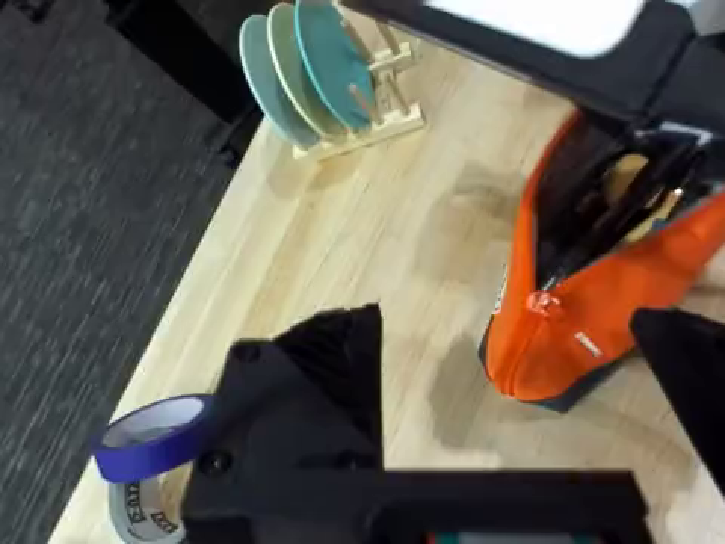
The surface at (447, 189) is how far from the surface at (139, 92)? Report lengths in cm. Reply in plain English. The vector from the surface at (139, 92) to the surface at (447, 189) has a length of 182.9 cm.
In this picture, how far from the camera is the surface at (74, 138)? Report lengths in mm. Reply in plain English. The surface at (74, 138) sits 2049 mm from the camera.
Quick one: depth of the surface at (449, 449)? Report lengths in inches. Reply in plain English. The camera is separated from the surface at (449, 449) by 16.0 in.
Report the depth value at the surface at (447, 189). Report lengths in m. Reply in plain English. Relative to the camera, the surface at (447, 189) sits at a depth of 0.464 m.
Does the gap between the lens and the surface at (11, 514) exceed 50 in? yes
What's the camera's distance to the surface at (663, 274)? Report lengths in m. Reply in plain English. The surface at (663, 274) is at a depth of 0.317 m.
